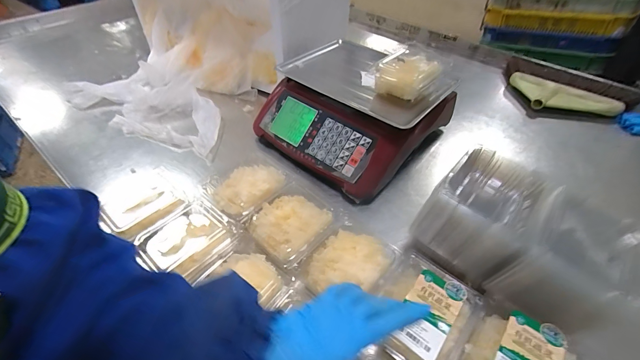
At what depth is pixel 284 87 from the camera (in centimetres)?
67.0

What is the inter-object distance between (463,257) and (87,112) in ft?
2.865

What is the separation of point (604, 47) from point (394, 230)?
5.813 feet

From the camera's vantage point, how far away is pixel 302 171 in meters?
0.625

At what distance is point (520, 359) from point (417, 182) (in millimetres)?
344

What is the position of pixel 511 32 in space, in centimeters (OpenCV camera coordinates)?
(105.5, -81.2, 169.9)

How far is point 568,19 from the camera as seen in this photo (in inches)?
59.71

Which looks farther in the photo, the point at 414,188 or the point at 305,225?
the point at 414,188

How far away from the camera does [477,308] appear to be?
40.9 centimetres

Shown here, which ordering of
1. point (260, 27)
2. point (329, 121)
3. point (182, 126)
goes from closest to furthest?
point (329, 121) < point (182, 126) < point (260, 27)

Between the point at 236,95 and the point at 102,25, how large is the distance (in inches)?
33.34

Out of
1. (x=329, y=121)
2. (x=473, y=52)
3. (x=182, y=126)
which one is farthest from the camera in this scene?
(x=473, y=52)

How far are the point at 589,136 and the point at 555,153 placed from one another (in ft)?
0.461

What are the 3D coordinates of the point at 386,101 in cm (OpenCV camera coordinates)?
(13.2, -15.5, 61.2)

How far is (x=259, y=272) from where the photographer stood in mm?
413

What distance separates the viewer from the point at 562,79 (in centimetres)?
88.3

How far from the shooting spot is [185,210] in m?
0.479

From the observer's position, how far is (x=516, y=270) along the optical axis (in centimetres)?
38.2

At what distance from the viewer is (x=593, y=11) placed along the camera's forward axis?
1.440m

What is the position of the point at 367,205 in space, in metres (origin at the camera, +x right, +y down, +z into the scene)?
(0.087, 0.047, 0.566)

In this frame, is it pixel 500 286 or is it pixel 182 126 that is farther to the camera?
pixel 182 126

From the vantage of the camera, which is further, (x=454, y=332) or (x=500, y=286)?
(x=500, y=286)

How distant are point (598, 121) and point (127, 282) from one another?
1079 millimetres
